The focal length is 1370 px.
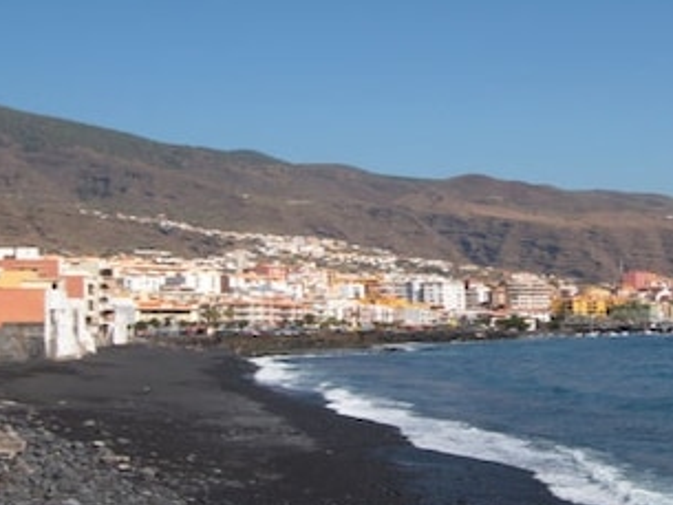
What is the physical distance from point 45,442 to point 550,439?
10375 mm

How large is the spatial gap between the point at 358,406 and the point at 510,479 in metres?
16.7

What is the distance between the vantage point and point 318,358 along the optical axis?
78.1 metres

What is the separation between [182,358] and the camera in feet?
218

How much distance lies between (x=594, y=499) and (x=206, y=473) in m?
5.98

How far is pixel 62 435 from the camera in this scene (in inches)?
981

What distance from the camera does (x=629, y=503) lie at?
17856 mm

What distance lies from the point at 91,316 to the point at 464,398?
36.4 meters

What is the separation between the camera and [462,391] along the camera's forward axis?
4508cm

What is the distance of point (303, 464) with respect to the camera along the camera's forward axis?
22.1 m

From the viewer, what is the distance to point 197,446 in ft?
81.8

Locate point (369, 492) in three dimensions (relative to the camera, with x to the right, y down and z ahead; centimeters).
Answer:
(47, 329, 1865)

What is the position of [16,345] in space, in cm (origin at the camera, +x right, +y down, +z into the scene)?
(-1269, 373, 5566)

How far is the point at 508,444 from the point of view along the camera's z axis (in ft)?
86.7

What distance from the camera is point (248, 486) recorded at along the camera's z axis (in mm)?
19286

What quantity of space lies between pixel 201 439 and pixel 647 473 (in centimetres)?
887

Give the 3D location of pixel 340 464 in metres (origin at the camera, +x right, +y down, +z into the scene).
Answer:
(0.09, 3.41, 22.01)
